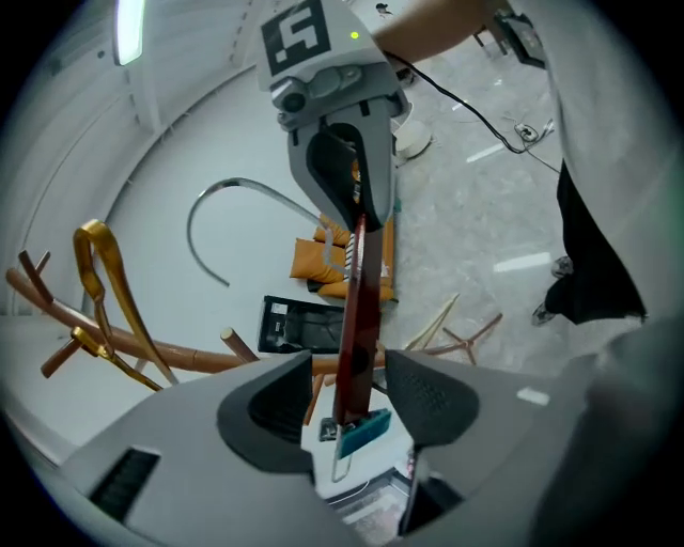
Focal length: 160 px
Distance between the spot at (x=199, y=317) and the spot at (x=312, y=133) please
I need it in meters. Answer in JSON. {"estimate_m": 1.56}
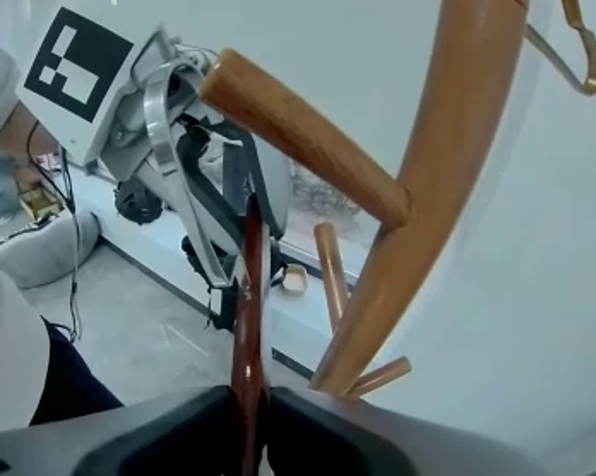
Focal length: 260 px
Distance between the spot at (x=411, y=343) and the spot at (x=81, y=194) please
I need it in meters. Answer in JSON. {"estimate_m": 2.36}
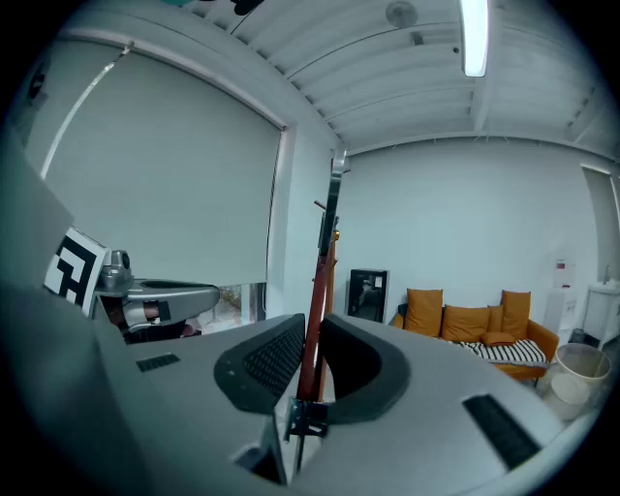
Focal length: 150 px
Distance between the spot at (x=431, y=205) and the spot at (x=295, y=289) please
I need it in meters. Answer in JSON. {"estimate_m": 1.79}
